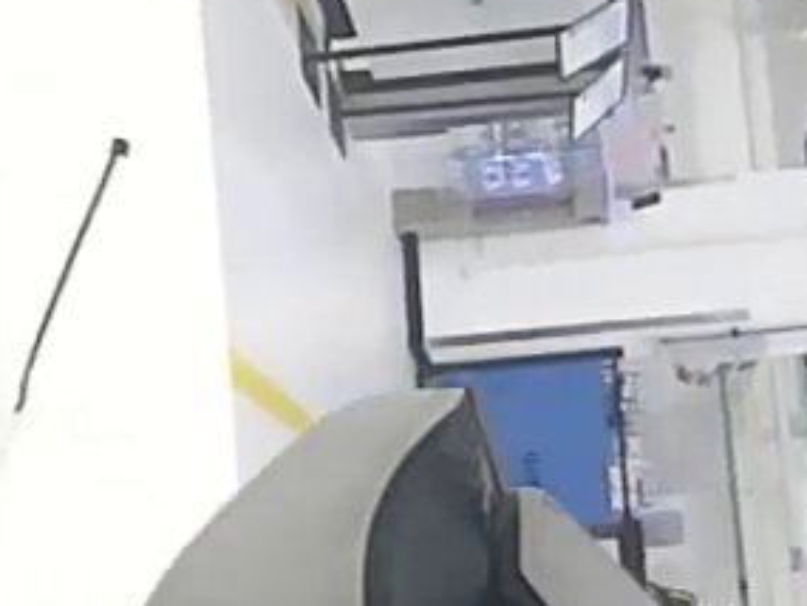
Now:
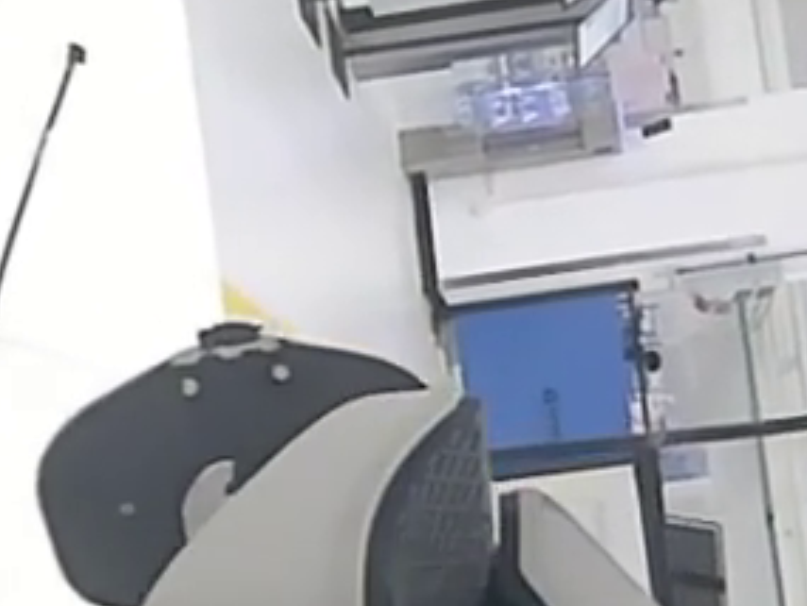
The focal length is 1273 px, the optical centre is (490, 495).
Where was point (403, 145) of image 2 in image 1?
[396, 205]
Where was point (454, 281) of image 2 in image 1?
[441, 340]
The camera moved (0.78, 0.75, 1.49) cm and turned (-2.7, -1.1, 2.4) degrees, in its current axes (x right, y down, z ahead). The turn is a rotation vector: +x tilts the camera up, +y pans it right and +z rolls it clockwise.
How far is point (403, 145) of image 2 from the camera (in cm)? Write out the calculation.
Same point in image 1: (396, 205)
Lens distortion: small
With the camera's turn undone = (396, 205) rotated by (2.7, 1.1, -2.4) degrees = (406, 145)
Parallax in x = 406 - 403 = 3 px, too small to triangulate
Depth by eye ≈ 437.1 cm
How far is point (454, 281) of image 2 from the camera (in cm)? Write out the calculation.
Same point in image 1: (441, 340)
Lens distortion: small
With the camera's turn undone = (441, 340) rotated by (2.7, 1.1, -2.4) degrees = (457, 281)
Parallax in x = 457 - 454 = 3 px, too small to triangulate
Depth by eye ≈ 415.1 cm
